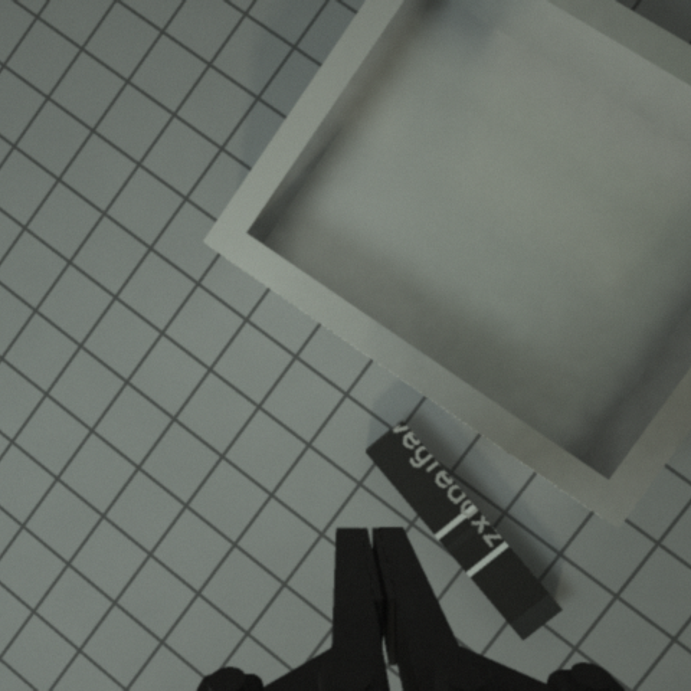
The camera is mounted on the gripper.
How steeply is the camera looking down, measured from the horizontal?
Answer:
88°
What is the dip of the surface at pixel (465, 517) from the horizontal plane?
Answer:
0°
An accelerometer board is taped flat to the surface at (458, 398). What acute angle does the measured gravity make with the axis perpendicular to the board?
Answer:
0°
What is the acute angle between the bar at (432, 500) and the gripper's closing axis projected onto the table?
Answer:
51°
